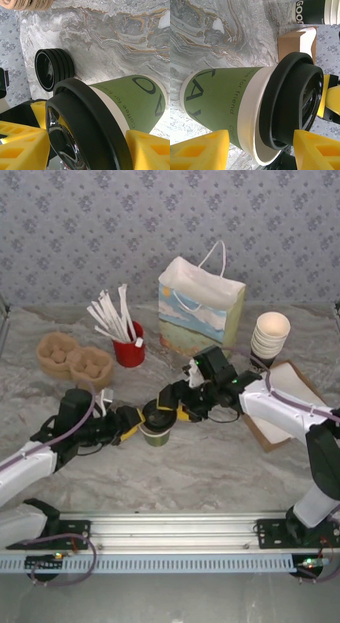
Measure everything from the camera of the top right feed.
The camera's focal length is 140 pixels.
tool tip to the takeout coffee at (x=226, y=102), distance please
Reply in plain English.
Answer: Measured from the fingertips, the takeout coffee at (x=226, y=102) is 36 millimeters away.
